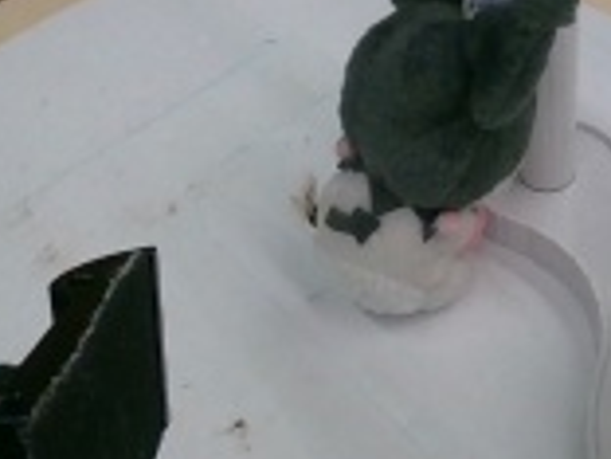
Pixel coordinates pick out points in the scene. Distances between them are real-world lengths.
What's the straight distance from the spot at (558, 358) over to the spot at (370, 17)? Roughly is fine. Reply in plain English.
Straight-line distance, the spot at (558, 358) to the spot at (370, 17): 217 mm.

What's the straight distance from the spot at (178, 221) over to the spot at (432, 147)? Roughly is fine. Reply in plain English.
Straight-line distance, the spot at (178, 221) to the spot at (432, 147): 147 mm.

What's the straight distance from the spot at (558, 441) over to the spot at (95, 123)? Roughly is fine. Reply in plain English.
Straight-line distance, the spot at (558, 441) to the spot at (95, 123): 269 mm.

